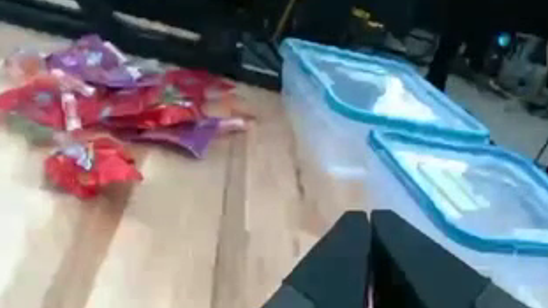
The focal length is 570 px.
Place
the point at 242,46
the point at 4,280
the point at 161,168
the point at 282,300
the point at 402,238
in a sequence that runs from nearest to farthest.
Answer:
the point at 282,300, the point at 402,238, the point at 4,280, the point at 161,168, the point at 242,46

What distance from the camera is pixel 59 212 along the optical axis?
379mm

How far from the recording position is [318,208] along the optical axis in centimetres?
46.7

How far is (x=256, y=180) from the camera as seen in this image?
1.579 feet

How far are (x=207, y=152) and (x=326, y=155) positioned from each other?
0.109 m

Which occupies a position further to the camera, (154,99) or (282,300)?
(154,99)

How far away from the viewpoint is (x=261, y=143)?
1.798ft

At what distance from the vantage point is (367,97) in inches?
21.74

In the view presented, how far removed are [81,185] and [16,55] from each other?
22.1 centimetres

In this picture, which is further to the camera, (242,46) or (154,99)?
(242,46)

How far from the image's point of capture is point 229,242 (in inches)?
15.72

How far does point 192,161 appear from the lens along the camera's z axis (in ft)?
1.585

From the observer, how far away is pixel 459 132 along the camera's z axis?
499 millimetres

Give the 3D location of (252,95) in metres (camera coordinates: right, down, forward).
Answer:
(-0.022, -0.066, 0.646)

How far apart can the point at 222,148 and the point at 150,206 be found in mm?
121

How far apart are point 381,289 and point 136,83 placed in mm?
472

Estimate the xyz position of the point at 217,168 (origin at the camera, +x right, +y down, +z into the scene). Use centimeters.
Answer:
(-4.6, 1.1, 48.2)

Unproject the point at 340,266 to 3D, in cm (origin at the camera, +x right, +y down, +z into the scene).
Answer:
(0.9, 1.6, 7.8)

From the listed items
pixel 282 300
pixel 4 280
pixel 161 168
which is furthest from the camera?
pixel 161 168

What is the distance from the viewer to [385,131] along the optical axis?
474 millimetres

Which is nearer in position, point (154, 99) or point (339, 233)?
point (339, 233)

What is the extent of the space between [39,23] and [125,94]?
0.700 feet

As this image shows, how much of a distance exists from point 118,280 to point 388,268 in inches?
11.12
